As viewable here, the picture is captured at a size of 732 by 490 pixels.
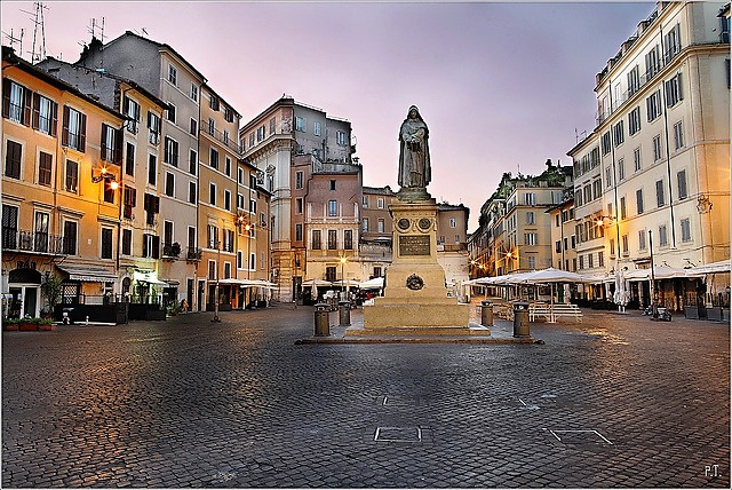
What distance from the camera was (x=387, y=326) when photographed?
56.2ft

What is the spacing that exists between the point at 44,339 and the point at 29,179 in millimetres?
12692

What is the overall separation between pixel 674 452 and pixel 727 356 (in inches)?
386

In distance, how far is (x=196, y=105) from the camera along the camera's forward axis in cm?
4653

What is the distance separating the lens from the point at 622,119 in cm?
4591

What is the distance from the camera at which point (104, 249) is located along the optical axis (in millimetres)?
34156

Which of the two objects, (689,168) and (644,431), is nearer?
(644,431)

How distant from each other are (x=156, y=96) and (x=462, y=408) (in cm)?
3946

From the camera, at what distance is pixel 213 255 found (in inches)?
1906

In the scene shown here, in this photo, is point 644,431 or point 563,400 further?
point 563,400

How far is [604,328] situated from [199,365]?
17.6 m

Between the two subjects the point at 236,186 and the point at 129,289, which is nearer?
the point at 129,289

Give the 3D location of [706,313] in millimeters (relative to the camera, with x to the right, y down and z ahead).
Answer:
(17539, 3508, 29016)

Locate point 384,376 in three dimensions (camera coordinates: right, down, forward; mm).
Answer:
(331, 2299, 9883)

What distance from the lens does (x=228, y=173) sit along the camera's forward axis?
52.4m

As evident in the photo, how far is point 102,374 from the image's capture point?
10602 millimetres

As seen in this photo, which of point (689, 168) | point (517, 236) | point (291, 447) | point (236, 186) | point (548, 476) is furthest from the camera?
point (517, 236)

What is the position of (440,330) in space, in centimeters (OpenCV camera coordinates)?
(220, 250, 1650)

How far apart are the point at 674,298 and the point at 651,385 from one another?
34.2 metres

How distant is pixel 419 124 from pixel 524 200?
6330 cm

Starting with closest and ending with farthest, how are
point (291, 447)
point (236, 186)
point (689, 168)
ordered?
point (291, 447), point (689, 168), point (236, 186)

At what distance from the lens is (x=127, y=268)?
36.5m

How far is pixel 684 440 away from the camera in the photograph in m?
5.71
